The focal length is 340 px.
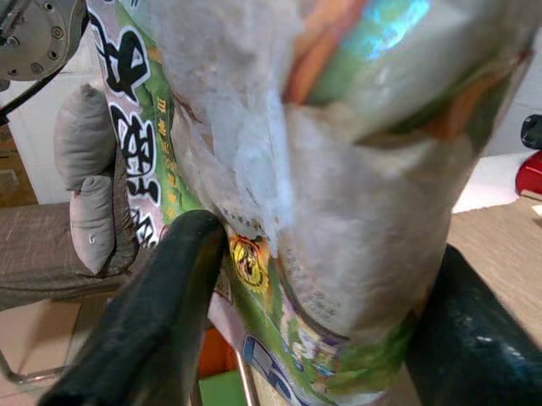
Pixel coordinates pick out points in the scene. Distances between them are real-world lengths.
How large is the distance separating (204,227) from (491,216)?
1.152ft

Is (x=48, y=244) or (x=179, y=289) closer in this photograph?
(x=179, y=289)

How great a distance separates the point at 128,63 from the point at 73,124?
845 mm

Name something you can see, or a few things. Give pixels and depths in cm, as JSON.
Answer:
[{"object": "bag", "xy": [339, 170], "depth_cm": 5.1}]

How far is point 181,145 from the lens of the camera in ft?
0.336

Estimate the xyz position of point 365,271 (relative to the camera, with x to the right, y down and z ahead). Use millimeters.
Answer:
(16, 12, 56)

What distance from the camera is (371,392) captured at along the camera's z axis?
70mm

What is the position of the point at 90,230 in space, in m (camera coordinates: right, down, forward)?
(-0.461, 0.082, 0.884)

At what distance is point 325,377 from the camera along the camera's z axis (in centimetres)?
6.8

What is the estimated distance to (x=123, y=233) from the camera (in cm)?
89.9

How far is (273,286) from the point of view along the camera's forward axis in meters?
0.072

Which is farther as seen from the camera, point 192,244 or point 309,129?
point 192,244

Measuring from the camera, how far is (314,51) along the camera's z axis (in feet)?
0.153

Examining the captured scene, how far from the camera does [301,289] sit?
0.200 feet

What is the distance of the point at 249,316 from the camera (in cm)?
9.4

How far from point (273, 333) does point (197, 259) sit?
2.7 centimetres

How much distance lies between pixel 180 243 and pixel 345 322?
3.7 cm

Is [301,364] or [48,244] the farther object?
[48,244]
